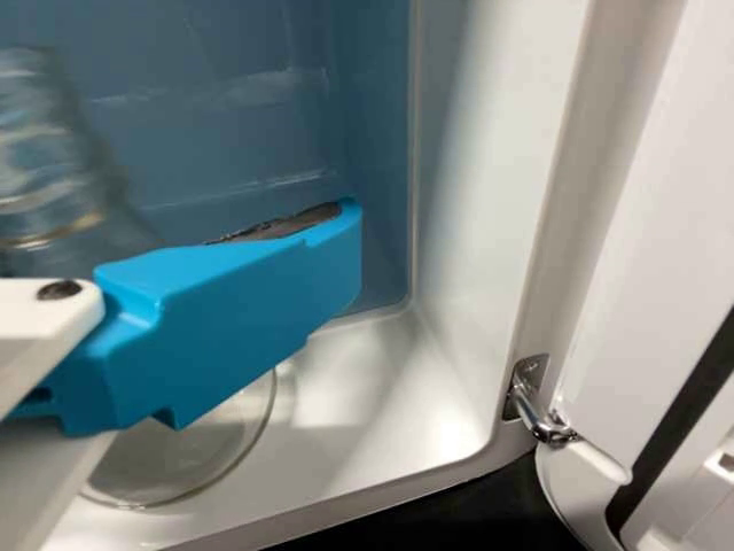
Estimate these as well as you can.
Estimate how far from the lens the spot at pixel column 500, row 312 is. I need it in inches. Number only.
6
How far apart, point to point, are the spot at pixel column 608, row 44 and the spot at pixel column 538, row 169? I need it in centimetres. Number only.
3
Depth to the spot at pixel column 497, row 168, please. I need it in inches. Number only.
6
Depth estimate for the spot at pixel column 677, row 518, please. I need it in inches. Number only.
6
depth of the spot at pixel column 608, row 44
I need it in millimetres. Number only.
100
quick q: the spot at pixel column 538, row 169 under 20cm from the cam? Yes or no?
yes
